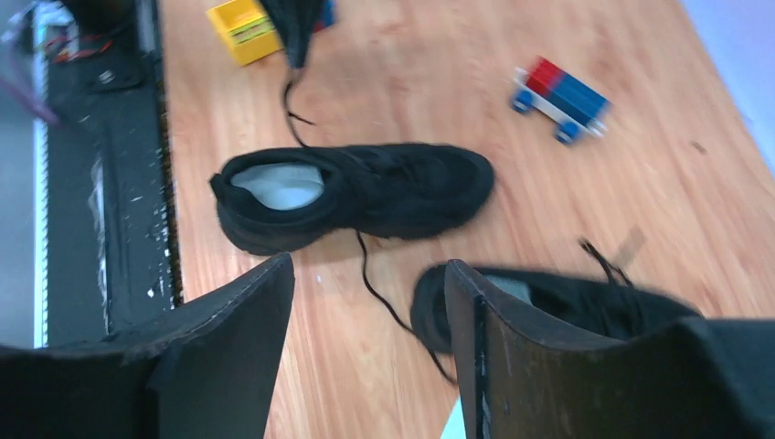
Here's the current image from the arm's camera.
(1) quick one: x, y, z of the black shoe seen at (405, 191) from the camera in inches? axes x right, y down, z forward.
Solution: (0.8, -0.9, 14.0)
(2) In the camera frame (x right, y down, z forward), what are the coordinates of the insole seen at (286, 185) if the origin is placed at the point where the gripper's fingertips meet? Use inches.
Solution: (-3.5, -1.9, 9.3)
